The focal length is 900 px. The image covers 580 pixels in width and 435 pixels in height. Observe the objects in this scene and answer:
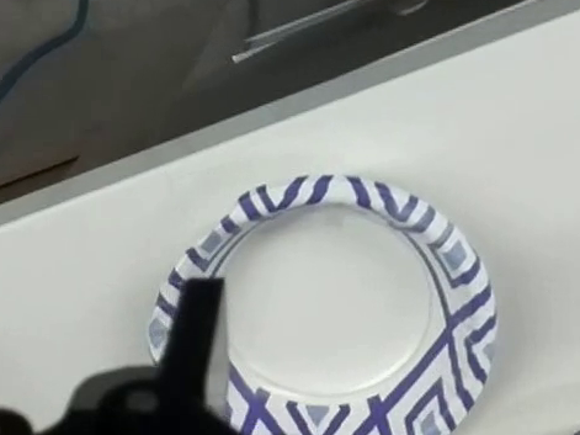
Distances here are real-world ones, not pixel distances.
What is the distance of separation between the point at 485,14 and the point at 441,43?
0.030 meters

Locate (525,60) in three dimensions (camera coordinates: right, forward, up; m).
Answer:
(0.099, 0.379, 0.066)

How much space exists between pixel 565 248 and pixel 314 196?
0.127m

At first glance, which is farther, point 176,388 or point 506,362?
point 506,362

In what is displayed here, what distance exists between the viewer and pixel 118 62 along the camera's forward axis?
124.5 cm

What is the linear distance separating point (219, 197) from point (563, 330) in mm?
174

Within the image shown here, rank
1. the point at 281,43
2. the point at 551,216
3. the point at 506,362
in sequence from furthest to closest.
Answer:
the point at 281,43 → the point at 506,362 → the point at 551,216

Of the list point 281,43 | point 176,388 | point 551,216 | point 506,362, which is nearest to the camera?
point 176,388

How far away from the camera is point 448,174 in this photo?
15.71 inches

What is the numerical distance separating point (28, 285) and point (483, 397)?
224mm

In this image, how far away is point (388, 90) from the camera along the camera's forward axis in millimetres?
385

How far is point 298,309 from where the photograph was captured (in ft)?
1.396

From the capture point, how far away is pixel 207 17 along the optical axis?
4.011 feet

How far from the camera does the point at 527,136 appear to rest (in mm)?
391

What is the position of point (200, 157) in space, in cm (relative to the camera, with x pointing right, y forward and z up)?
(-4.0, 39.7, 2.7)

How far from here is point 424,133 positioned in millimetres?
392

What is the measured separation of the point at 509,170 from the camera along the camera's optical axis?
398mm

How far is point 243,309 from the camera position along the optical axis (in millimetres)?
426

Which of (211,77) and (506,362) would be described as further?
(211,77)

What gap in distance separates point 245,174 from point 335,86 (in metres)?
0.057

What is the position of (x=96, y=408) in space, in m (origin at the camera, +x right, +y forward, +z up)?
(-0.024, 0.115, -0.024)

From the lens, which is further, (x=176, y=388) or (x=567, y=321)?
(x=567, y=321)

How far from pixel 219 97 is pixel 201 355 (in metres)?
0.357
